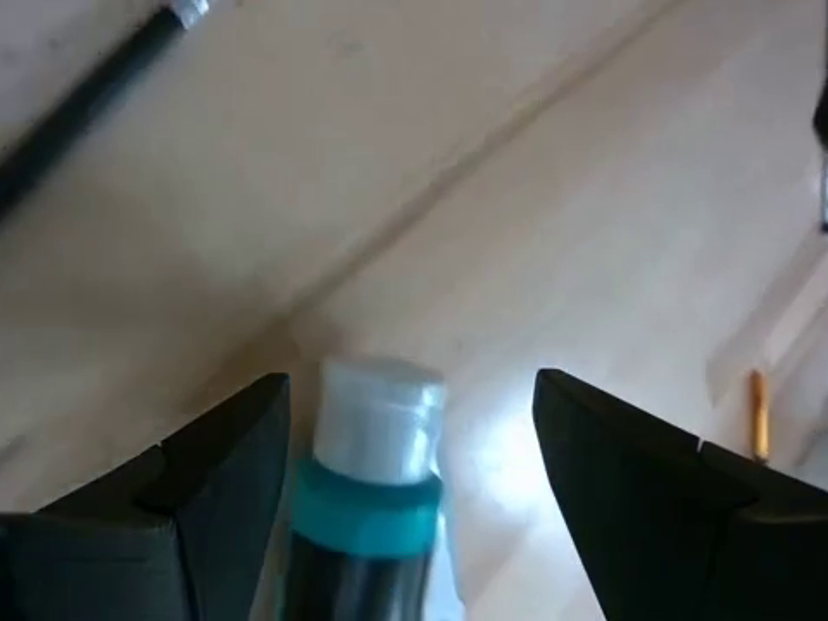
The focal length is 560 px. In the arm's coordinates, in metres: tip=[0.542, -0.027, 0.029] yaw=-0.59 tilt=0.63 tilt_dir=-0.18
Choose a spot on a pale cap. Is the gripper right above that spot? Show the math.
Pale cap: pixel (378, 406)
Where the gripper would land: (423, 401)
Offset right in the image ≈ -0.009 m
Offset up in the image ≈ 0.000 m
Image right, in the arm's axes = (cos(yaw), sin(yaw)) = (cos(-0.59), sin(-0.59)) = (0.831, -0.556)
Image up, in the arm's axes = (-sin(yaw), cos(yaw)) = (0.556, 0.831)
Move = offset right × image right + offset up × image up = -0.009 × (0.831, -0.556) + 0.000 × (0.556, 0.831) = (-0.007, 0.005) m
Target = tip + move = (0.542, -0.027) + (-0.007, 0.005) = (0.535, -0.022) m
Distance to move = √((-0.007)² + 0.005²) = 0.009 m
Lined up (within 0.02 m)? 0.009 < 0.02, so yes
